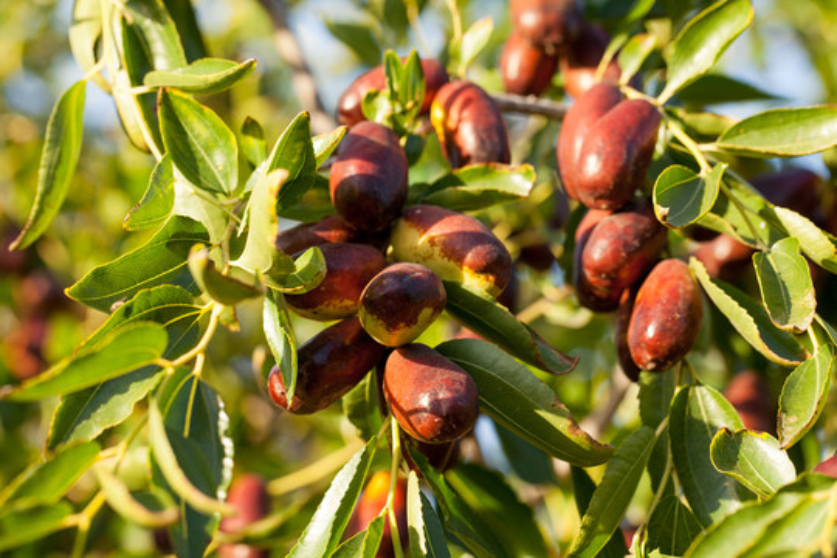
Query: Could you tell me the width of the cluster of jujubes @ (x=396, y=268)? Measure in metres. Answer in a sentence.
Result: From the image, the width of the cluster of jujubes @ (x=396, y=268) is estimated at 0.055 metres.
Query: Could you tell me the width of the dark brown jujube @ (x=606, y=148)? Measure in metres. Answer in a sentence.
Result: From the image, the width of the dark brown jujube @ (x=606, y=148) is estimated at 0.024 metres.
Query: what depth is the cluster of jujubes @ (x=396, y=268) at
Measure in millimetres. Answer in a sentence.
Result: In this image, the depth of the cluster of jujubes @ (x=396, y=268) is roughly 290 millimetres.
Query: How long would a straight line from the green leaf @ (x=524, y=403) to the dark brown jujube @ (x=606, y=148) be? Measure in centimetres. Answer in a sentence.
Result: Measured in 3D, the distance from the green leaf @ (x=524, y=403) to the dark brown jujube @ (x=606, y=148) is 7.4 centimetres.
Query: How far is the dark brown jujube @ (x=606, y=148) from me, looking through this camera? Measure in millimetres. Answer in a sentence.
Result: The estimated depth of the dark brown jujube @ (x=606, y=148) from the camera is 325 millimetres.
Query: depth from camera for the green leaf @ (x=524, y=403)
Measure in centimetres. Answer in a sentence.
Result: Seen from the camera, the green leaf @ (x=524, y=403) lies at a depth of 29.2 centimetres.
